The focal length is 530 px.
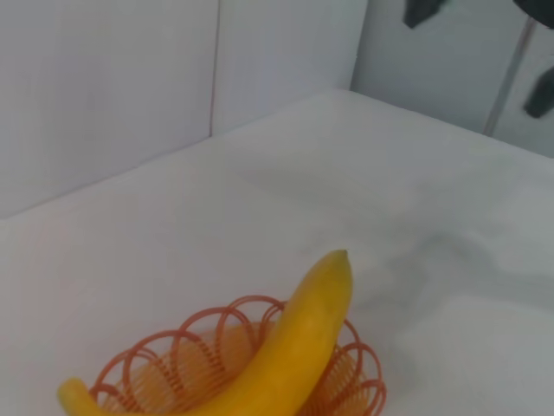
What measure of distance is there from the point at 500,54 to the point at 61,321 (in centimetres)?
71.2

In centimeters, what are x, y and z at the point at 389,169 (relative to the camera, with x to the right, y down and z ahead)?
(14.7, -5.1, 65.9)

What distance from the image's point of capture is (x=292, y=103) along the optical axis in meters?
0.811

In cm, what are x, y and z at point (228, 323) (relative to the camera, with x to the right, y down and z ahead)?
(-2.8, 7.4, 34.5)

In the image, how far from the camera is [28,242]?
45.1 centimetres

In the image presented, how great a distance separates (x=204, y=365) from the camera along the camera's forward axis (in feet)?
1.038

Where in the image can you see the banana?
(294, 347)

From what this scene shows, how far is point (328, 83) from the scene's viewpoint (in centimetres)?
88.6

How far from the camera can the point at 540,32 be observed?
75.0cm

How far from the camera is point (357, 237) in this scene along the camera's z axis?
0.518 metres

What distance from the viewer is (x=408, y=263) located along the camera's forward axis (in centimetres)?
49.0

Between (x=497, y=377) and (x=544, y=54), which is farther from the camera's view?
(x=544, y=54)

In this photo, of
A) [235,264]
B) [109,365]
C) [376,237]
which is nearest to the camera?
[109,365]

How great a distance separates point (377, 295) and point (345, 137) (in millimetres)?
337

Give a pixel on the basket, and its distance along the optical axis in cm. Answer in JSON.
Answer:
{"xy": [183, 373], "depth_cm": 30.8}

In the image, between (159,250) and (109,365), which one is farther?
(159,250)

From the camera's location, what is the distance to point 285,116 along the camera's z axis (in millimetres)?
774

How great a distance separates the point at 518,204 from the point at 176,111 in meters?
0.409

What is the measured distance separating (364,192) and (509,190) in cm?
19.0
